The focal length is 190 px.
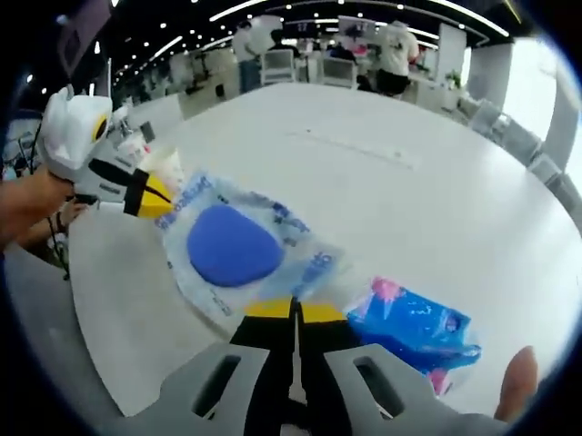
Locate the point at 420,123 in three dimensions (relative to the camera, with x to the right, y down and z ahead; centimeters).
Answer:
(41.1, -29.9, 48.2)

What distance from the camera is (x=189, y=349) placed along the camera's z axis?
132 millimetres

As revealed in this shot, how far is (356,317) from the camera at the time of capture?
0.398 feet

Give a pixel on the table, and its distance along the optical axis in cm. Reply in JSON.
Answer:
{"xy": [382, 182], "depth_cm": 27.8}

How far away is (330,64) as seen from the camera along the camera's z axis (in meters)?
1.775

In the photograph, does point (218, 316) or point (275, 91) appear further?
point (275, 91)

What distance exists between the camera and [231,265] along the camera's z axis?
0.165 m

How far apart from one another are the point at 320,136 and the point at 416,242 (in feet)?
0.946

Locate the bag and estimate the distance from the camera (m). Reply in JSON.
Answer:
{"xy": [309, 272], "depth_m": 0.144}

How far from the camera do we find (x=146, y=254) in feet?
0.675

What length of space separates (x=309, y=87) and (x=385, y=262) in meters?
0.884

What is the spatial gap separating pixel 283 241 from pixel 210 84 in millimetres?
5476

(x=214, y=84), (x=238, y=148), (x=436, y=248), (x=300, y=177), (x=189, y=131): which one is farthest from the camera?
(x=214, y=84)

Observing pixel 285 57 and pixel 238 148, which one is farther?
pixel 285 57

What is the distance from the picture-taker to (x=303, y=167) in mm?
311

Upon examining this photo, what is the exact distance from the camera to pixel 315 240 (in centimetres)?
16.7

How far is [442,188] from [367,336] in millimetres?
288

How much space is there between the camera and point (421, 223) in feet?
0.721

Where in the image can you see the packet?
(414, 329)

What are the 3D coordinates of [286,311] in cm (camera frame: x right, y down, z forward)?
(-0.4, 5.1, 9.3)
